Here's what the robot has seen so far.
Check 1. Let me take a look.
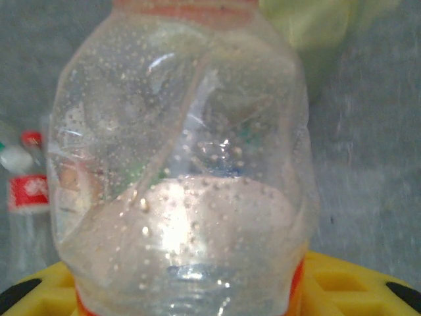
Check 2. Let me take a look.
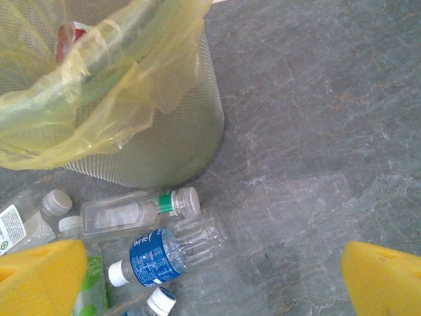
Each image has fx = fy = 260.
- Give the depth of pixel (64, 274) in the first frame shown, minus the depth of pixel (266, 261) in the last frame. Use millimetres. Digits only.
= -272
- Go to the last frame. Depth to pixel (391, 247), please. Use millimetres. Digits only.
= 312
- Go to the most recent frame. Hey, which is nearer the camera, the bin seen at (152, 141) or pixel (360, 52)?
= bin seen at (152, 141)
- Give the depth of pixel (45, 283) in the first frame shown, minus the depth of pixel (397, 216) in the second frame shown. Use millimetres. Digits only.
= -260
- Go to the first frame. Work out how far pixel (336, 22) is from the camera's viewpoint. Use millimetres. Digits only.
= 145
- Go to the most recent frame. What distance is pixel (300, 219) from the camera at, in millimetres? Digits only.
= 345
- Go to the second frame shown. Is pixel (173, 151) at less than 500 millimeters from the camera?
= Yes.
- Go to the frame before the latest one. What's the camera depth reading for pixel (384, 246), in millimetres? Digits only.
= 319
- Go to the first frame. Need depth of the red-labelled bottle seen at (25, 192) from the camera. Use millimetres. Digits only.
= 368
